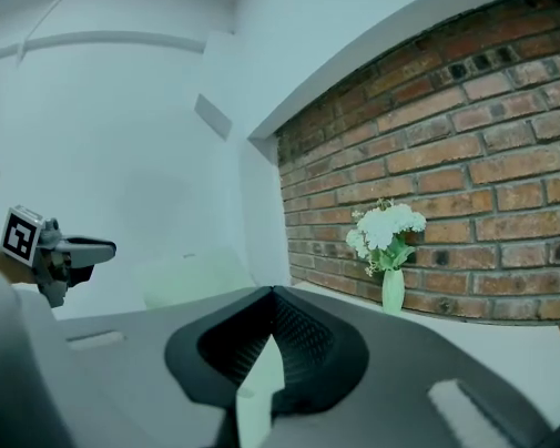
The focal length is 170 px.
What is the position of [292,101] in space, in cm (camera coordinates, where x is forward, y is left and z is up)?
(46.2, -4.4, 40.0)

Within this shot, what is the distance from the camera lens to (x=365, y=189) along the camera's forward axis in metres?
0.438

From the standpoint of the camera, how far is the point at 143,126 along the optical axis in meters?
0.538

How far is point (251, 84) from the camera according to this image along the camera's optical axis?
1.930 ft

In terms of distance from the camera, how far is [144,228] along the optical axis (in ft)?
1.843

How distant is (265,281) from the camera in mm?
720

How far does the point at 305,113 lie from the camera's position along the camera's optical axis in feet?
1.880

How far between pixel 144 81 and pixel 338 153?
99.4 cm

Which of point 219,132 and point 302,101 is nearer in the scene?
point 302,101

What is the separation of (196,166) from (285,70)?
1.793 feet

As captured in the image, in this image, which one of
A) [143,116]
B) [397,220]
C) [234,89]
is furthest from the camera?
[234,89]

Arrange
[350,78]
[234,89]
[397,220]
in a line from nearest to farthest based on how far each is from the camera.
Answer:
[397,220] < [350,78] < [234,89]

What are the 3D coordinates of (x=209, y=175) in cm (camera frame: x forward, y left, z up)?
(72.1, 33.4, 22.3)

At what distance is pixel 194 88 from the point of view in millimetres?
650

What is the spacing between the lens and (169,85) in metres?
0.582

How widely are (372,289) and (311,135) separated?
1.847ft

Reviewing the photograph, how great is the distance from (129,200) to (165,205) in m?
0.155

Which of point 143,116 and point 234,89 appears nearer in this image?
point 143,116

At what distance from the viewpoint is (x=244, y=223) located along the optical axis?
2.238 feet

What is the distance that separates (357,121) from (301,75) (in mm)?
213

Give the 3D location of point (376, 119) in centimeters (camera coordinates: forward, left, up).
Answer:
(36.8, -26.8, 27.8)

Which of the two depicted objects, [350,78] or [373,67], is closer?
[373,67]

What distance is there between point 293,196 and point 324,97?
40.9 centimetres
